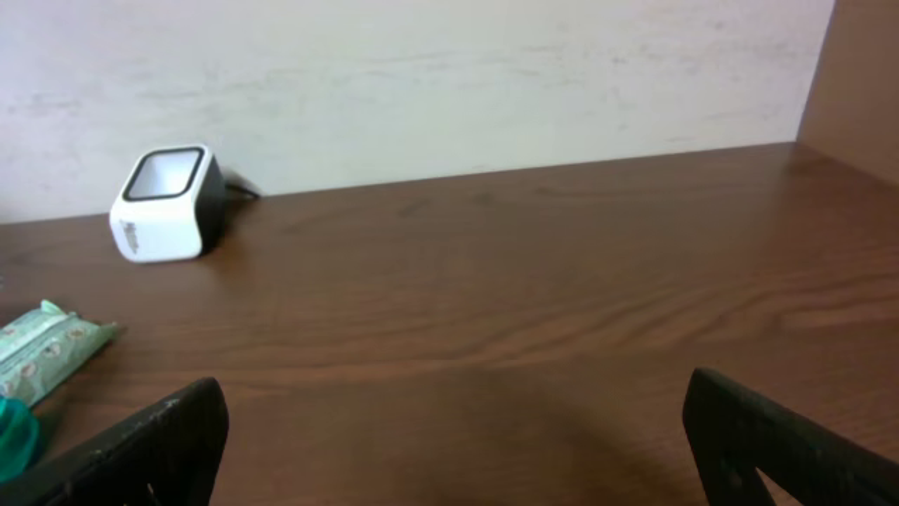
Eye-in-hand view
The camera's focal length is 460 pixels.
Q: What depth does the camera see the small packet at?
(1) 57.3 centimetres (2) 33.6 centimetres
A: (2)
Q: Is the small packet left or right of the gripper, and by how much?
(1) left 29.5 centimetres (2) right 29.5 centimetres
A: (1)
